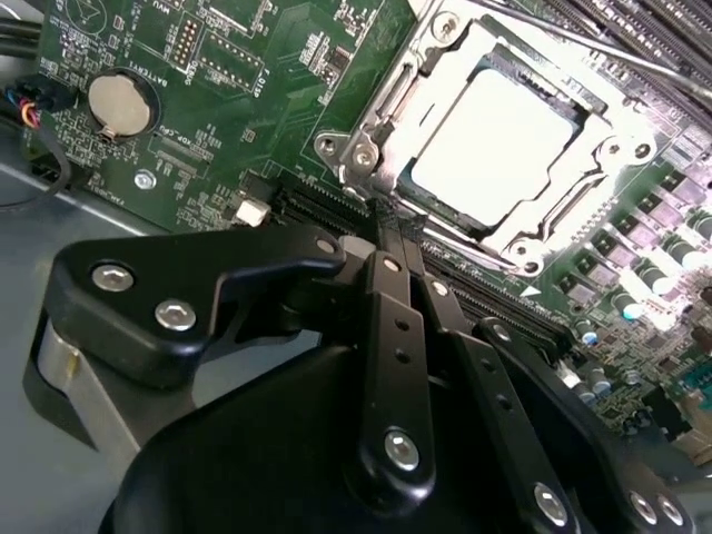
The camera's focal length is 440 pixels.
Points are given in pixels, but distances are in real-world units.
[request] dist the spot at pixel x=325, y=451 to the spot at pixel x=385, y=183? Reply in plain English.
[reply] I get 10.6 cm.
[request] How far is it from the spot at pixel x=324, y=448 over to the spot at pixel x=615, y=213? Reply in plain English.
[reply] Just about 15.0 cm.
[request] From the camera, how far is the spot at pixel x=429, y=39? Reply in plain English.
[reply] Roughly 13.2 cm.
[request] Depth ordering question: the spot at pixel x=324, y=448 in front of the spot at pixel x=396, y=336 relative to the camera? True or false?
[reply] True
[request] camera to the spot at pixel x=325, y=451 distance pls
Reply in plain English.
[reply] I'd say 6.5 cm.
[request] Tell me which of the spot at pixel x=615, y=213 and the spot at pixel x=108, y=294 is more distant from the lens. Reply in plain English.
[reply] The spot at pixel x=615, y=213.
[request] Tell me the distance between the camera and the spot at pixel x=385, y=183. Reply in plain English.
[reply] 15.4 cm.
